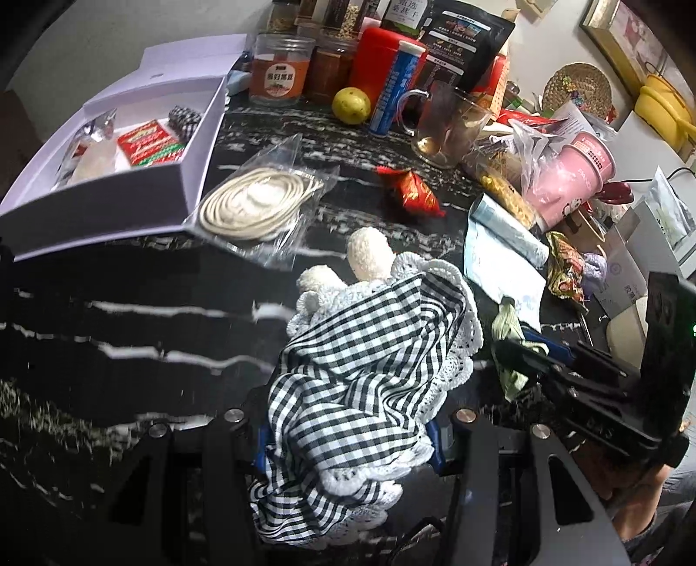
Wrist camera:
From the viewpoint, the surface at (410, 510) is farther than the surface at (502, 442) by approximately 5 centimeters.
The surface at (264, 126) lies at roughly 27 centimeters from the camera.
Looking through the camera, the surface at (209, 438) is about 6 centimeters away.
